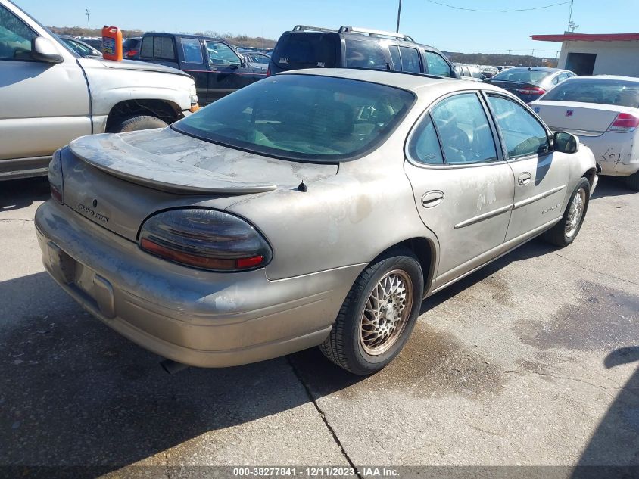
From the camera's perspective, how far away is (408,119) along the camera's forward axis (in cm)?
302

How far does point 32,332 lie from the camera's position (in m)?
3.05

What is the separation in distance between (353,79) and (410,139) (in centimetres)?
68

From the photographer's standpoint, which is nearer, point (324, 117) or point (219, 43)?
point (324, 117)

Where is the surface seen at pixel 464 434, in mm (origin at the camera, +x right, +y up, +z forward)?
(710, -957, 2593)

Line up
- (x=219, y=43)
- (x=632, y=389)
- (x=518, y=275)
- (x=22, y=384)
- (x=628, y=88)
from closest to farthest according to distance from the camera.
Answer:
(x=22, y=384) < (x=632, y=389) < (x=518, y=275) < (x=628, y=88) < (x=219, y=43)

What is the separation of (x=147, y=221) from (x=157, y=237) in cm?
9

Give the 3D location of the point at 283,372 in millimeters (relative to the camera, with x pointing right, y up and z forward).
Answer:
(-200, -740, 2940)

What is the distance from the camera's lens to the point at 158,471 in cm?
220

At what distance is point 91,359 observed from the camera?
2.86 m

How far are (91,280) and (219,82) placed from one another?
9.96 meters

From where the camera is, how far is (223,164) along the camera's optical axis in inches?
104

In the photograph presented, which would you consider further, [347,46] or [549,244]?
[347,46]

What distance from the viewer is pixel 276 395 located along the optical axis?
2.75m

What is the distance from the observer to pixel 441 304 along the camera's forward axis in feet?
12.9

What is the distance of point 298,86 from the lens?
3459 mm

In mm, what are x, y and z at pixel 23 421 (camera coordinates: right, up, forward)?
(-1329, -821, 2382)

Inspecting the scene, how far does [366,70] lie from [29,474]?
3.05 meters

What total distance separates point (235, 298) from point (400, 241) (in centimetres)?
103

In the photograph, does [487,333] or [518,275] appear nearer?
[487,333]

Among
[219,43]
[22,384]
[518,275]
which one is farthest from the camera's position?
[219,43]

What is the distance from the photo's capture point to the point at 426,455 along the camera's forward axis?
8.00 feet

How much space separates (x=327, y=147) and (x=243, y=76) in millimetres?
9870
